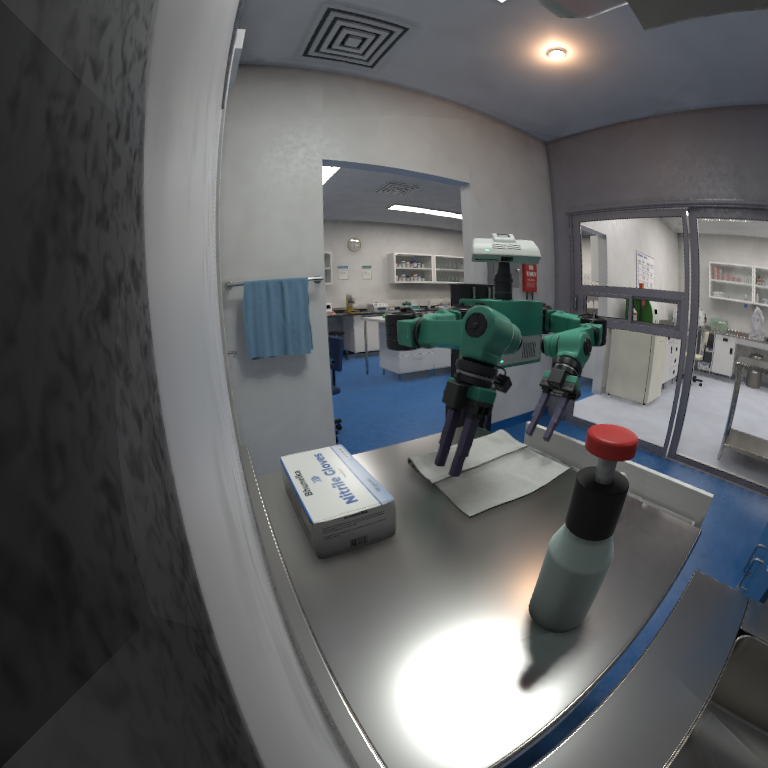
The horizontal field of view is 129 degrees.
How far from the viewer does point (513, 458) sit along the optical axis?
26.10 inches

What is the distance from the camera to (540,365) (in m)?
3.14

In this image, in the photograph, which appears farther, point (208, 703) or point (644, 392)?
point (644, 392)

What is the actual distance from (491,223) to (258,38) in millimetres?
2213

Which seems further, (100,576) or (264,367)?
(264,367)

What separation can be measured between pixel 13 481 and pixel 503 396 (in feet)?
10.30

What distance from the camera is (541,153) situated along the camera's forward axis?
2.63 meters

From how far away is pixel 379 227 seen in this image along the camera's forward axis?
6.96 m

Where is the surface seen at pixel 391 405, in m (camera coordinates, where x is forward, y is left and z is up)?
(3.880, -0.085, -0.244)

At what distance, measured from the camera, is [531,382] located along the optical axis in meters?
3.12

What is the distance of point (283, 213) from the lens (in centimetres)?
179.7

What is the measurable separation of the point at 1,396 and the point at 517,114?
3395mm

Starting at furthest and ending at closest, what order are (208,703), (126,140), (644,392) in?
(644,392), (126,140), (208,703)

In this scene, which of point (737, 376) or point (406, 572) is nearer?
point (406, 572)

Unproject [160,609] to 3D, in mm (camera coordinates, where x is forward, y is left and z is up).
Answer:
(192, 181, -183)

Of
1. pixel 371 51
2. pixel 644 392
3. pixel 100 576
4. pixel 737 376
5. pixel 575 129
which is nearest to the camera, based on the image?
pixel 100 576

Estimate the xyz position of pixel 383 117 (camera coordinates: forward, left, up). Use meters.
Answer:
(1.897, 0.004, 1.876)

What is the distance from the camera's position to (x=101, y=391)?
7.65 inches

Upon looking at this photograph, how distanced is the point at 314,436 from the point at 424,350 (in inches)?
118.49

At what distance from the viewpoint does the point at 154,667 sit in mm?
133

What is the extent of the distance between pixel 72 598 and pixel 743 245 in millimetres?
8406

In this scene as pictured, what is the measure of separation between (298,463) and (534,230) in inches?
122.37

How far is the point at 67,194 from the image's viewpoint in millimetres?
122
